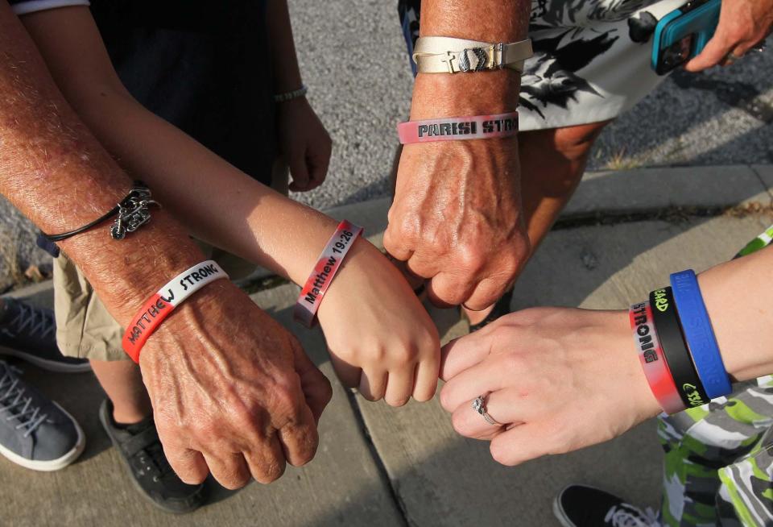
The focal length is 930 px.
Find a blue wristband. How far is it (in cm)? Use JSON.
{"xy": [700, 334], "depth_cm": 49.9}
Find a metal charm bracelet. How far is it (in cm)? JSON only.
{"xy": [122, 215], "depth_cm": 50.5}
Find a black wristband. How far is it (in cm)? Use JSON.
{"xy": [675, 348], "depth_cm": 50.3}
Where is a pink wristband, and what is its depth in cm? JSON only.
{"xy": [458, 128], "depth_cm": 56.6}
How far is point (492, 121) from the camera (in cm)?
57.1
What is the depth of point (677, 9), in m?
0.66
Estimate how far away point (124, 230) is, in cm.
50.5
